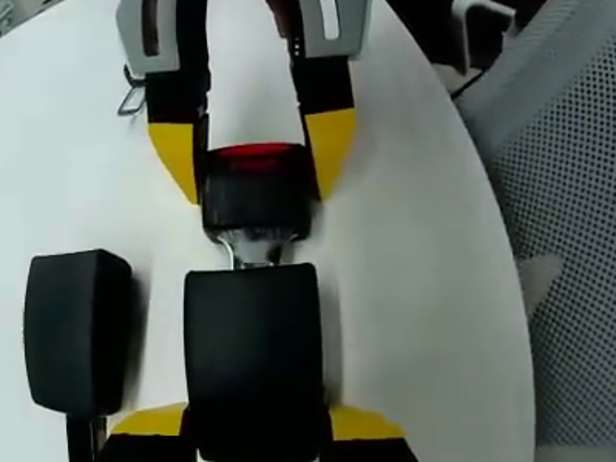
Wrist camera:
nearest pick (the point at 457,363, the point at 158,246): the point at 457,363
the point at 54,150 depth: 17.9 cm
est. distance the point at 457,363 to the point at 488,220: 7.7 cm
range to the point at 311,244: 15.0 cm
